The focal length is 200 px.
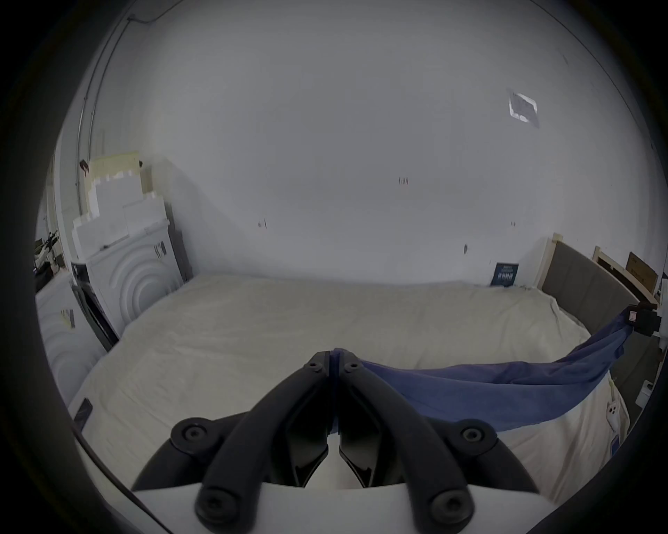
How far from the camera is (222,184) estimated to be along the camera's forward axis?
84.3cm

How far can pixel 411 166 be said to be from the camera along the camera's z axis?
69.6 cm

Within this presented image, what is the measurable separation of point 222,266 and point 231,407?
89.1 centimetres

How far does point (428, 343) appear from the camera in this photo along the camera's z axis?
20.84 inches

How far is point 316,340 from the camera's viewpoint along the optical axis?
564 mm

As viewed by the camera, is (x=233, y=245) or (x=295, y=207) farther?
(x=233, y=245)

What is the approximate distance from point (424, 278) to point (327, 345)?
597 mm

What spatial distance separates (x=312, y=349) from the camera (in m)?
0.532

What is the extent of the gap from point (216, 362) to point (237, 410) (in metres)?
0.172

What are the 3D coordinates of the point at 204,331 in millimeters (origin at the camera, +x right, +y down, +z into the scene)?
(-451, 221, 568)

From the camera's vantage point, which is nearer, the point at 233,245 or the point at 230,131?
the point at 230,131

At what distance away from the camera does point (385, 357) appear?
0.499 metres

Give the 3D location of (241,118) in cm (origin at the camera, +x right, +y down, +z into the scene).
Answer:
(-43.4, -70.0, 68.5)

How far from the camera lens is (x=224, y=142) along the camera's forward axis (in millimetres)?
744

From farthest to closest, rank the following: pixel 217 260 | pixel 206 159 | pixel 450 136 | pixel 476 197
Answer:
pixel 217 260
pixel 206 159
pixel 476 197
pixel 450 136

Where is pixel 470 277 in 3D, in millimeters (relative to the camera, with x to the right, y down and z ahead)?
(692, 53, 851)

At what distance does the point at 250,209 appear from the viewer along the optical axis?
34.67 inches

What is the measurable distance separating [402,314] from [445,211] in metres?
0.482

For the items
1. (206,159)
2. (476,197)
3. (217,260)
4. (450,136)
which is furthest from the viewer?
(217,260)

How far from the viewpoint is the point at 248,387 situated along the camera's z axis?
1.321 ft

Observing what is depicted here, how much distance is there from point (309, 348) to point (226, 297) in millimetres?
468

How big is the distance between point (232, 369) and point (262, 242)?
0.647 m

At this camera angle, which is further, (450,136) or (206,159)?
(206,159)
